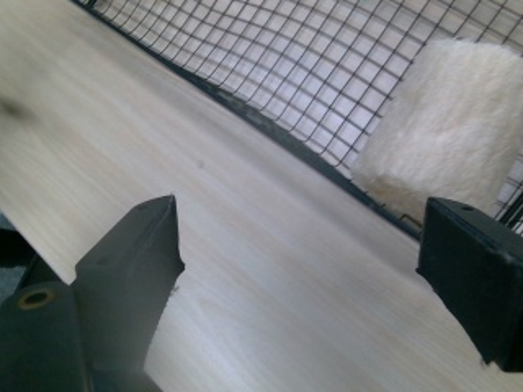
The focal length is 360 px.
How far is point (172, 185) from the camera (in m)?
0.27
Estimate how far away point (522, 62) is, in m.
0.15
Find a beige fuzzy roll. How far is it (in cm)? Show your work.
Position in the image: (445, 142)
Opposite edges: (410, 214), (491, 45)
Size in the image = sqrt((491 - 410)^2 + (214 - 45)^2) = 187 px
True size: about 8.0 cm
Depth = focal length * true size / size in the image = 360 * 8.0 / 187 = 15.4 cm
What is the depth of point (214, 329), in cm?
24.6
